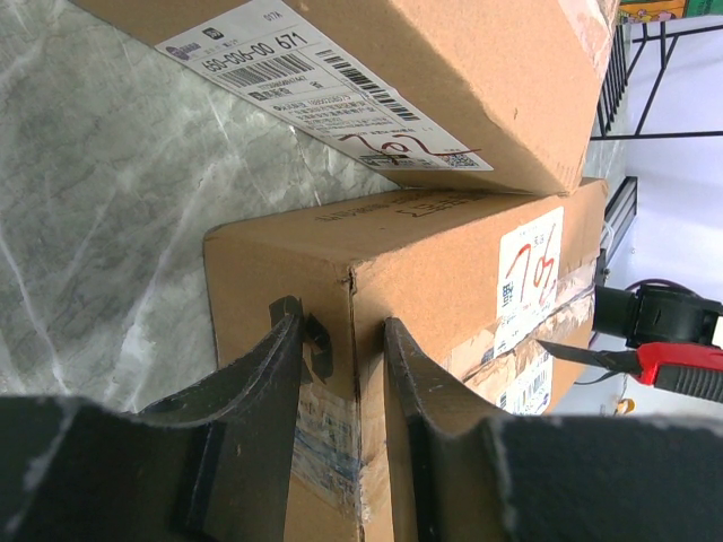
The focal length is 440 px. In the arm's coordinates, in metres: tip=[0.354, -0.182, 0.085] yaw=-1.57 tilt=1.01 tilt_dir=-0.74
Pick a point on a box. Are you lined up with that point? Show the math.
Box: pixel (465, 95)
Spot straight below the gripper: (342, 326)
Offset right in the image ≈ 0.031 m
Offset up in the image ≈ 0.075 m
Image right, in the arm's axes = (cos(yaw), sin(yaw)) = (cos(-1.57), sin(-1.57)) = (0.001, -1.000)
Image up, in the arm's axes = (-sin(yaw), cos(yaw)) = (1.000, 0.001)
Move = offset right × image right + offset up × image up = 0.031 × (0.001, -1.000) + 0.075 × (1.000, 0.001) = (0.075, -0.031) m
Goal = tip + move = (0.354, -0.182) + (0.075, -0.031) = (0.429, -0.213) m
Length of the move = √(0.075² + (-0.031)²) = 0.081 m
Lined up (within 0.02 m)? 0.081 ≥ 0.02, so no
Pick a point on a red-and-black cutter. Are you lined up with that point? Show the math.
Red-and-black cutter: pixel (689, 369)
Spot straight below the gripper: (342, 326)
Offset right in the image ≈ 0.153 m
Offset up in the image ≈ -0.039 m
Image right, in the arm's axes = (cos(yaw), sin(yaw)) = (cos(-1.57), sin(-1.57)) = (0.001, -1.000)
Image up, in the arm's axes = (-sin(yaw), cos(yaw)) = (1.000, 0.001)
Move = offset right × image right + offset up × image up = 0.153 × (0.001, -1.000) + (-0.039) × (1.000, 0.001) = (-0.039, -0.153) m
Goal = tip + move = (0.354, -0.182) + (-0.039, -0.153) = (0.315, -0.335) m
Length of the move = √((-0.039)² + (-0.153)²) = 0.158 m
Lined up (within 0.02 m)? 0.158 ≥ 0.02, so no
